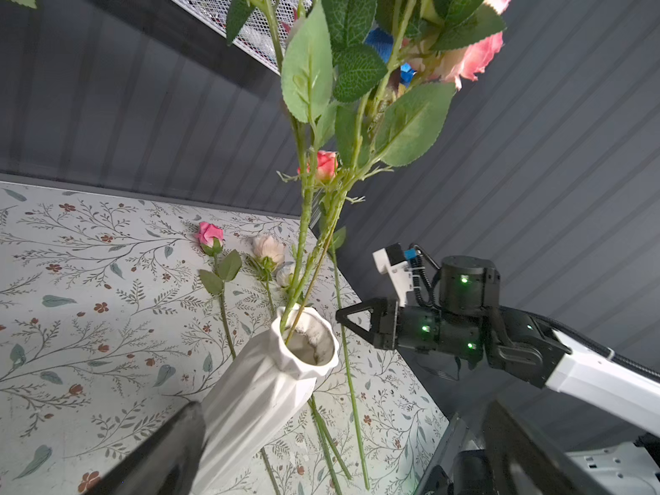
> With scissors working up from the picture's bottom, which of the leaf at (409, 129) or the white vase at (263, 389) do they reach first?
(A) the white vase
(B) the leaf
(A) the white vase
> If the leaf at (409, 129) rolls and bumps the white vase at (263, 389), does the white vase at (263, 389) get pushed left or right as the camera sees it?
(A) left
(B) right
(A) left
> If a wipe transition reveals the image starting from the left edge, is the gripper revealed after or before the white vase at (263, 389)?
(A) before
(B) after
(B) after
